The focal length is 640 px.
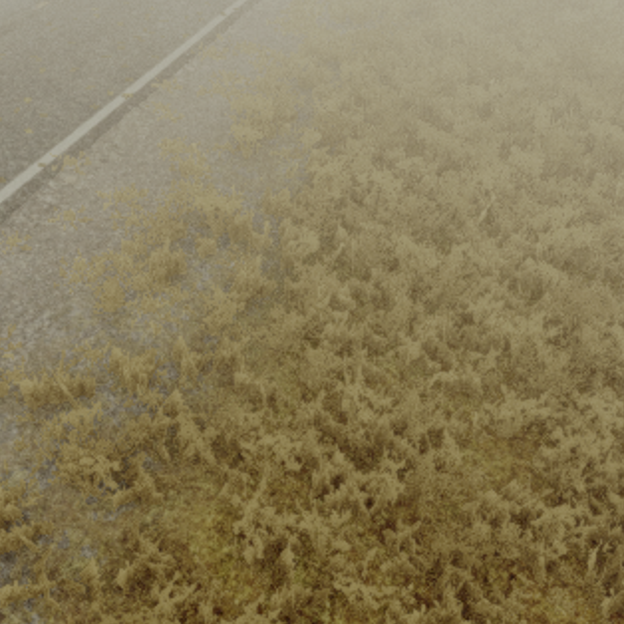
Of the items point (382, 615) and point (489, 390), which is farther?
point (489, 390)

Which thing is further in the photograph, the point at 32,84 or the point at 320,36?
the point at 320,36

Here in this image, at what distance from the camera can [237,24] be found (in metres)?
13.2

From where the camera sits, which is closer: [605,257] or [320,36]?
[605,257]

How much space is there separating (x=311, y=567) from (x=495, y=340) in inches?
124

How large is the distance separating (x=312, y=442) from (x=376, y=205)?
4.09 meters

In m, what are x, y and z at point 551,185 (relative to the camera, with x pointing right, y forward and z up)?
(3.35, 9.20, 1.80)

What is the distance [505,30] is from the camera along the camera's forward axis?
1343 centimetres

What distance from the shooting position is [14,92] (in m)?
9.99

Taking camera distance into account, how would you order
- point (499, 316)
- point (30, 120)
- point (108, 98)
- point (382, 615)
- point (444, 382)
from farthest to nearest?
point (108, 98) > point (30, 120) > point (499, 316) > point (444, 382) > point (382, 615)

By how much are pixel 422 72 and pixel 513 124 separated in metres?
2.14

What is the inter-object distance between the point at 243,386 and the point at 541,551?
2.98 meters

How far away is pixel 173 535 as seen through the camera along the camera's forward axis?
5105mm

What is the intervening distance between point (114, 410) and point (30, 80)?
714 centimetres

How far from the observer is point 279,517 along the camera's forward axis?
5285 millimetres

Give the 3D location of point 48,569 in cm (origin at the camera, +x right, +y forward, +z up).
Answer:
(-208, 496, -201)

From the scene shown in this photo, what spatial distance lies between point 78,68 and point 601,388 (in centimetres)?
960

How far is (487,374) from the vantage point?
664 cm

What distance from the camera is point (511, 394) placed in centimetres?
618

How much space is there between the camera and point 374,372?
22.0 feet

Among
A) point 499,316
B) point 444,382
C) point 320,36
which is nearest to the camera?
point 444,382

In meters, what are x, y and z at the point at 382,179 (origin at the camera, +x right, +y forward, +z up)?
(0.91, 8.48, 1.77)

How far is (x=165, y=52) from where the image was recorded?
459 inches
